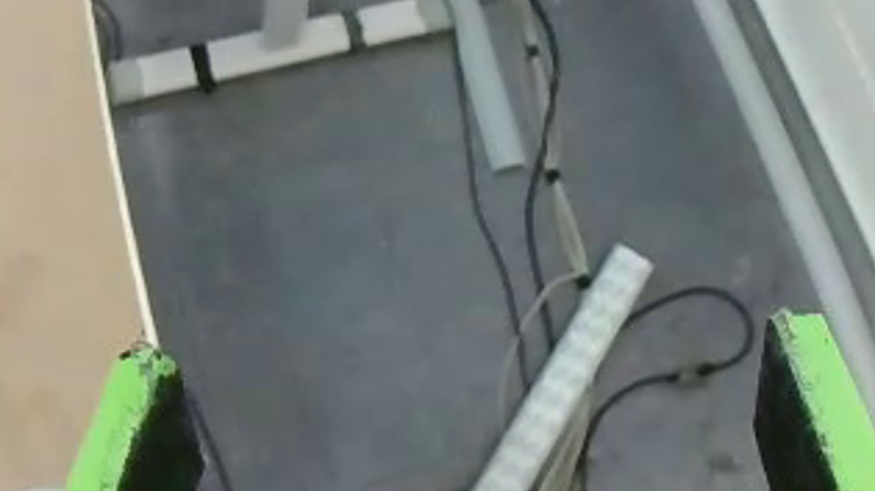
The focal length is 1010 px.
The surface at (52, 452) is 0 mm above the table.
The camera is 433 mm above the table.
